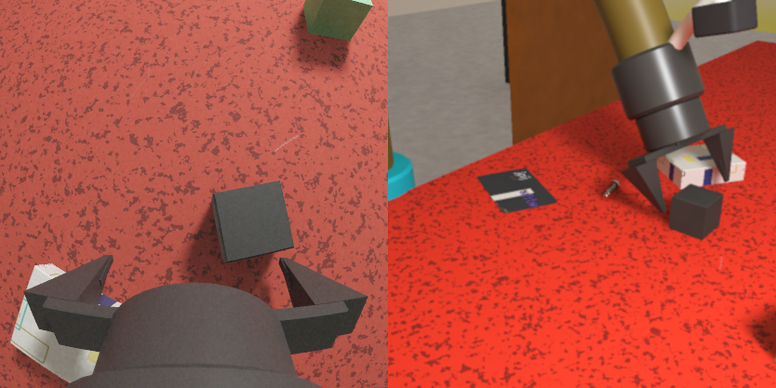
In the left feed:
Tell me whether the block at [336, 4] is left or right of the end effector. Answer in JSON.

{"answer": "right"}

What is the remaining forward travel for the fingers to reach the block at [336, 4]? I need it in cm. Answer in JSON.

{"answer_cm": 5.8}

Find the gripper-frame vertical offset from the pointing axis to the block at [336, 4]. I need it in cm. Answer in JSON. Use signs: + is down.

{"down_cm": -14.5}

